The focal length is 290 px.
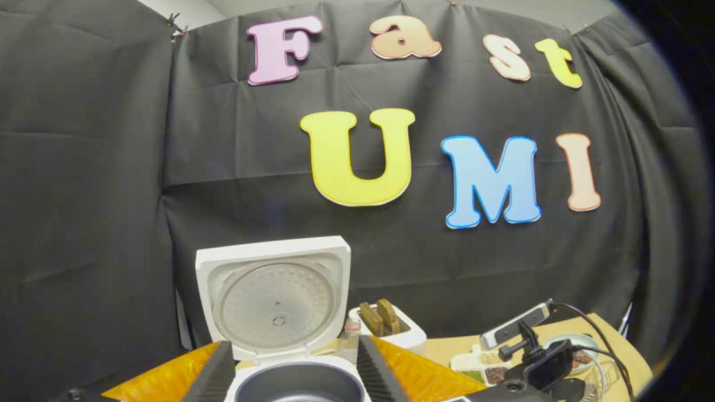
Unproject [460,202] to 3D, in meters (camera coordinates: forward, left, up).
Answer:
(0.859, -0.332, -0.001)

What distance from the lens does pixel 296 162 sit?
2.829ft

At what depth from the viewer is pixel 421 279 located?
0.871m

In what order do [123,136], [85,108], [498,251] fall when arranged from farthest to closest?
[498,251] → [123,136] → [85,108]

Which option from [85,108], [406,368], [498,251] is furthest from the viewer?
[498,251]

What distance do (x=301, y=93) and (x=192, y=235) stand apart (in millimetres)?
677

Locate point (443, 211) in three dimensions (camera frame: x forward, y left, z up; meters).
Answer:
(0.861, -0.271, -0.033)

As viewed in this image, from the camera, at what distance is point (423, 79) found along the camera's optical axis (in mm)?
873

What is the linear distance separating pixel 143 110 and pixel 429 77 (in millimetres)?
1005

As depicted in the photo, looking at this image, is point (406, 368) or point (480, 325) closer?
point (406, 368)

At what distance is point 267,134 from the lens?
0.868 metres

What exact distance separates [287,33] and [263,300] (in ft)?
3.529

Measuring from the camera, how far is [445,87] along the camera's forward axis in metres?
0.867

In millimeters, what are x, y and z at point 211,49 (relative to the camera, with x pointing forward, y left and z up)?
(881, 546, 721)

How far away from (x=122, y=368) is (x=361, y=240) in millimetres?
906

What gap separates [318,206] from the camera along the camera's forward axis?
861 mm

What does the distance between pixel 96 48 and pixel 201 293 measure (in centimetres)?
93.8

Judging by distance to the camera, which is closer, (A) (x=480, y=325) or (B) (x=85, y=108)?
(B) (x=85, y=108)

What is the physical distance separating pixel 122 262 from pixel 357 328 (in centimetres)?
70.6

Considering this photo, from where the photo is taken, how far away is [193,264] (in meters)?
0.849

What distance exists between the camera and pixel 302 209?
860 millimetres

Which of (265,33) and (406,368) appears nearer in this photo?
(406,368)

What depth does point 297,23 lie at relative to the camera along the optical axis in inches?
35.24
